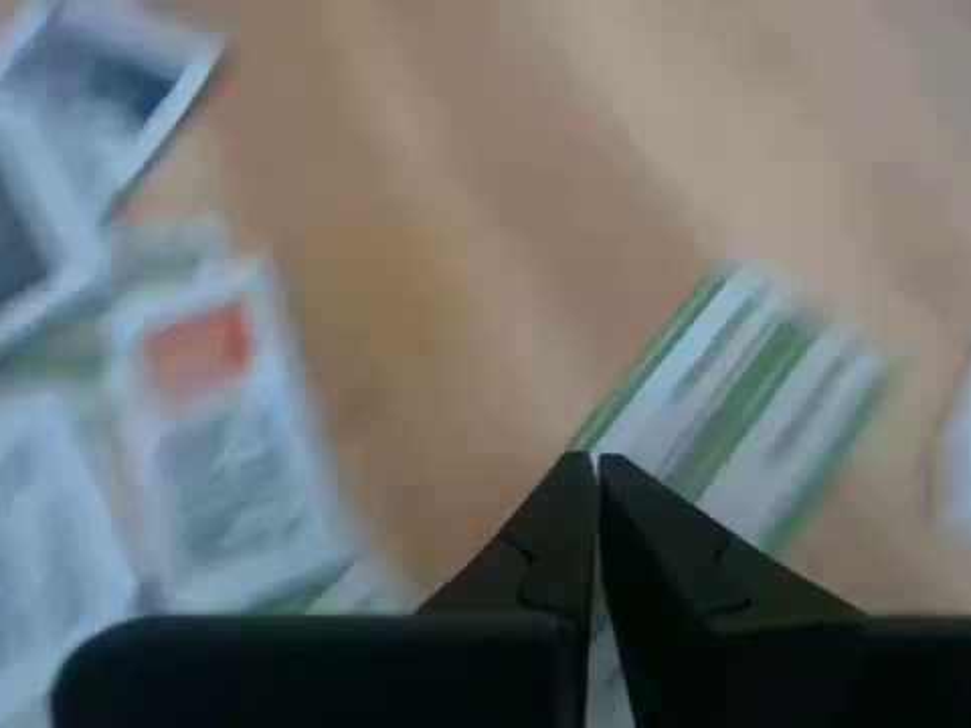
Query: Quick one: tapping the thin white packet at (233,468) to move it nearer the striped packet at (741,405). left or right side, as seen in the image?
Result: Left.
Query: Which side of the image, right or left, is nearer to the thin white packet at (233,468)?
Result: Left.
